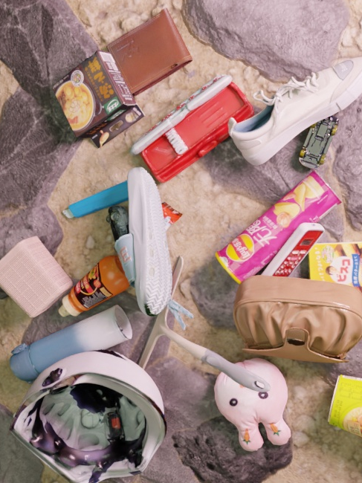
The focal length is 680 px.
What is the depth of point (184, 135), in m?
1.06
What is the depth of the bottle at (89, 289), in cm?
118.3
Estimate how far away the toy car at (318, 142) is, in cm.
110.1
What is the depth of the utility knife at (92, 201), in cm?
119.0
